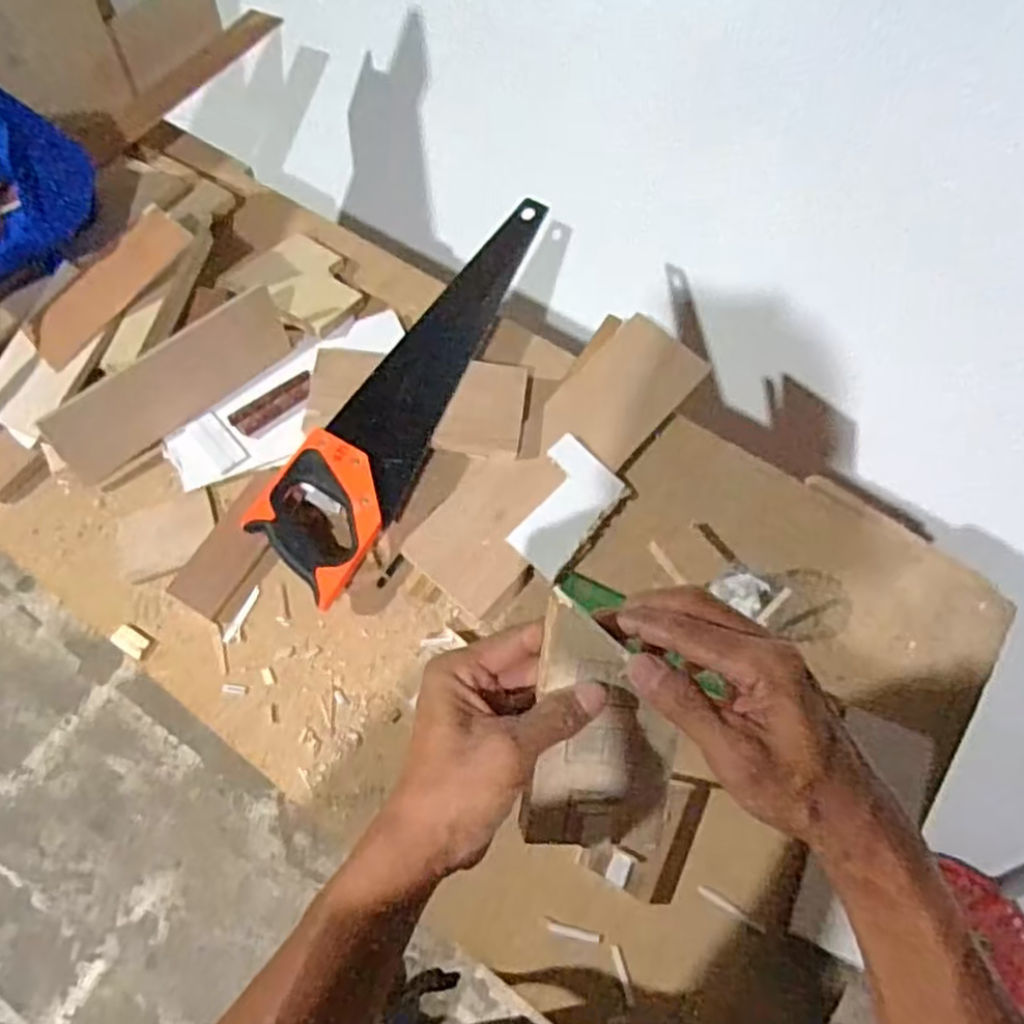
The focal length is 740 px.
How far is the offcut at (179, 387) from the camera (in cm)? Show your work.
Edges: (58, 459), (276, 310)
True size ≈ 26.9 cm
Apparent size = sqrt((276 - 58)^2 + (459 - 310)^2) = 264 px
Depth = focal length * true size / apparent size = 740 * 26.9 / 264 = 75.4 cm
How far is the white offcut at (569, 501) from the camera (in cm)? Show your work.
Edges: (598, 459), (518, 554)
True size ≈ 12.4 cm
Apparent size = sqrt((598 - 518)^2 + (554 - 459)^2) = 124 px
Depth = focal length * true size / apparent size = 740 * 12.4 / 124 = 74.0 cm
